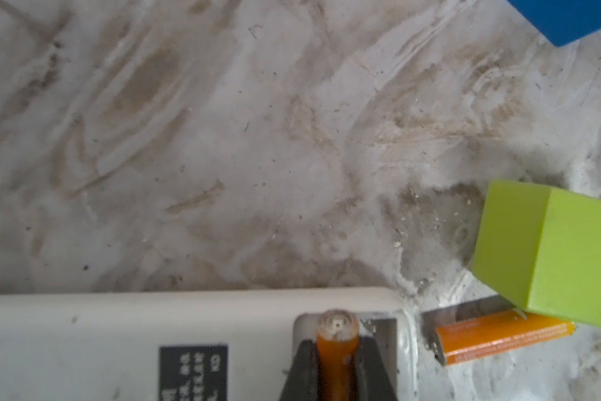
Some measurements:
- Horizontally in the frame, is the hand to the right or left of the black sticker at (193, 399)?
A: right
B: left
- A
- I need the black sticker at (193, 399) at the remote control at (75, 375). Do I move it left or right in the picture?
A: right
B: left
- B
